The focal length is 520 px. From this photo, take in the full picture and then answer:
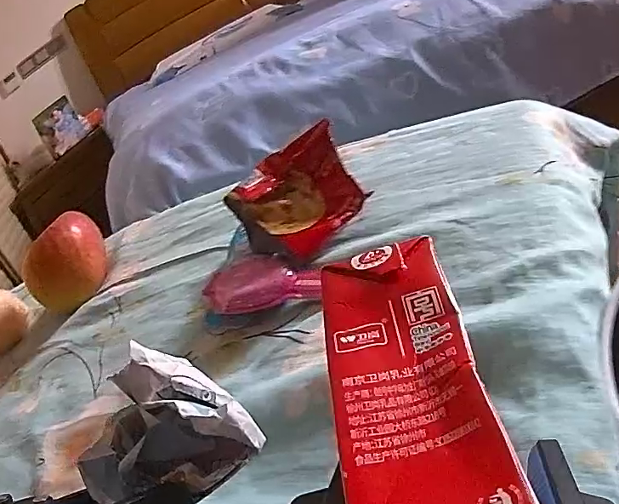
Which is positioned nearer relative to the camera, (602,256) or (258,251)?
(602,256)

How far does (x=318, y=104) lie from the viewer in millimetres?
627

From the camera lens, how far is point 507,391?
170mm

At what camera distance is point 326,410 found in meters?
0.207

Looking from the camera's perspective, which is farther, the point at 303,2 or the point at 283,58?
the point at 303,2

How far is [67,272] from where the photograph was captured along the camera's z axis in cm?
45.4

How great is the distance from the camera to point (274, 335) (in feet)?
0.898

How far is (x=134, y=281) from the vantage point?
17.39 inches

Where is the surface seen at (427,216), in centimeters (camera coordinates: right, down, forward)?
(6.6, -2.0, 29.2)

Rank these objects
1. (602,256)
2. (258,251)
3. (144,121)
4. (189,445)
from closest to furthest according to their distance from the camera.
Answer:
1. (189,445)
2. (602,256)
3. (258,251)
4. (144,121)

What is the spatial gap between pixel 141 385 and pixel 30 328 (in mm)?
441

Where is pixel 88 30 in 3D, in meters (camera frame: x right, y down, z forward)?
(-1.128, -1.069, 2.232)

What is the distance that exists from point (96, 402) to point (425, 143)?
0.293 m

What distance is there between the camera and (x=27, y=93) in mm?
2238

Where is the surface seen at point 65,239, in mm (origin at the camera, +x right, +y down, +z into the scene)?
(-231, -17, 455)

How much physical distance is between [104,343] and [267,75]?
0.416 metres

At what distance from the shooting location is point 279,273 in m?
0.291

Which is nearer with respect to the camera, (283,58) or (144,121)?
(283,58)

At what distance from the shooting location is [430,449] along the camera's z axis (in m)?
0.087

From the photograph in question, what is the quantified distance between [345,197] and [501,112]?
145mm

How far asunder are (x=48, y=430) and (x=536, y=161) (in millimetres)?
370

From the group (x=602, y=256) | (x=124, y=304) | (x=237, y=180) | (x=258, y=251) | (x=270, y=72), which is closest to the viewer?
(x=602, y=256)

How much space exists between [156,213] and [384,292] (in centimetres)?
51.0
